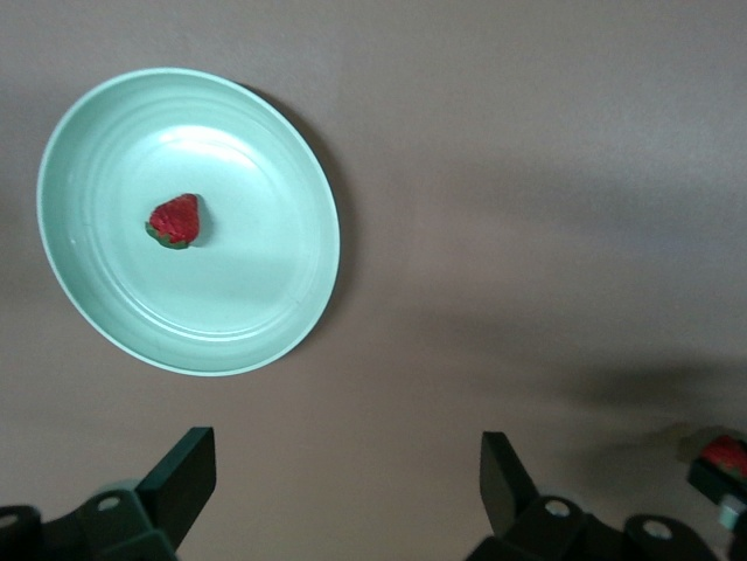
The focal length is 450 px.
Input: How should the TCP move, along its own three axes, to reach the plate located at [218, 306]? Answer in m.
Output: left by 0.103 m, up by 0.033 m and forward by 0.162 m
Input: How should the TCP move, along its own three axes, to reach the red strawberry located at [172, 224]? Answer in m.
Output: left by 0.118 m, up by 0.089 m and forward by 0.125 m
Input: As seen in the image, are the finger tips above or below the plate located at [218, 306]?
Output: below
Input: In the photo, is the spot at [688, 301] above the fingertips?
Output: yes
